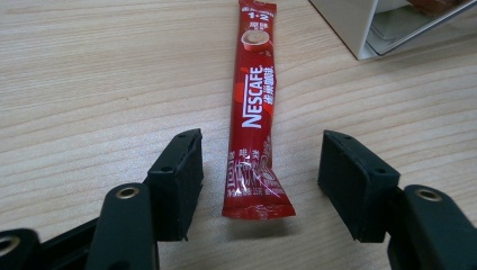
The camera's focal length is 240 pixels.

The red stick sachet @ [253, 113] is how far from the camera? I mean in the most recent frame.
around 107 millimeters

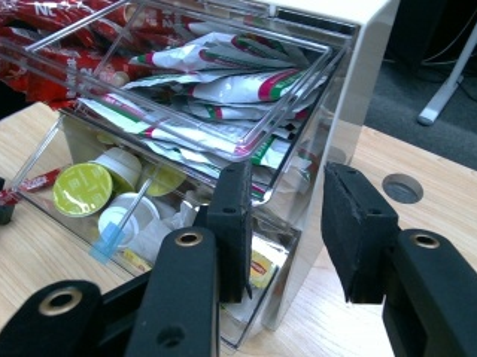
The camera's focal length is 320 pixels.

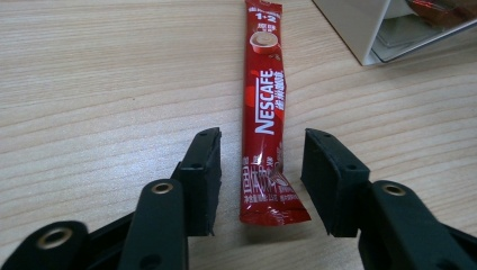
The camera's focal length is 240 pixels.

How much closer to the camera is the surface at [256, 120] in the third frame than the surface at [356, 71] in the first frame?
32 millimeters

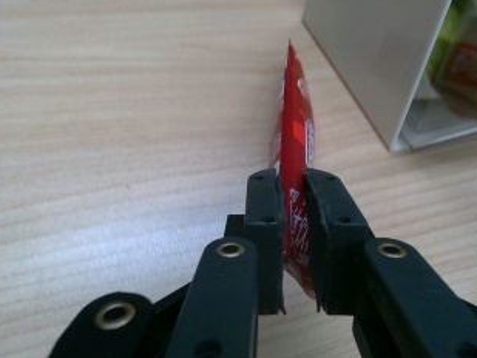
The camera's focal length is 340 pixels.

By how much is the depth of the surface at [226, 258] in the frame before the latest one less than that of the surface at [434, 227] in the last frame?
59 millimeters

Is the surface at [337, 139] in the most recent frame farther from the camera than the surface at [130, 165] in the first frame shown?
yes

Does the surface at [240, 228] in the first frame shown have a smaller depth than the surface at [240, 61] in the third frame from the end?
yes

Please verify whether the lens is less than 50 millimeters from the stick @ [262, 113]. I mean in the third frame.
no

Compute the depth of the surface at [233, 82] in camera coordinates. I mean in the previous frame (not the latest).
around 135 millimeters

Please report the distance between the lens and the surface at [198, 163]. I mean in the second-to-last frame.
around 70 millimeters

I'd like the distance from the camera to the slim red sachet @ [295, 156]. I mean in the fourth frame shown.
around 108 millimeters

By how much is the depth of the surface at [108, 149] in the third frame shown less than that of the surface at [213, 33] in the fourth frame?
106 millimeters

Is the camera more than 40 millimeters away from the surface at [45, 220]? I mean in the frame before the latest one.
yes

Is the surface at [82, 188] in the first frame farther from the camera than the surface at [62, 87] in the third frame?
no

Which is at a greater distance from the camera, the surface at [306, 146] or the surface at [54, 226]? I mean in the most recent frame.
the surface at [54, 226]

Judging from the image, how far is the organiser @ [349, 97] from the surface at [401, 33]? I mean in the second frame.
around 1633 millimeters

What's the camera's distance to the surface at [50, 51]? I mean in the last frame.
around 193 millimeters

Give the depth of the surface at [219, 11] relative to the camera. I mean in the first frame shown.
around 169 millimeters

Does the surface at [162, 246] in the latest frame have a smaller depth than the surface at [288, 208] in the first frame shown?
no

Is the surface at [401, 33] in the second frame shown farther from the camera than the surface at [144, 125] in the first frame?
yes

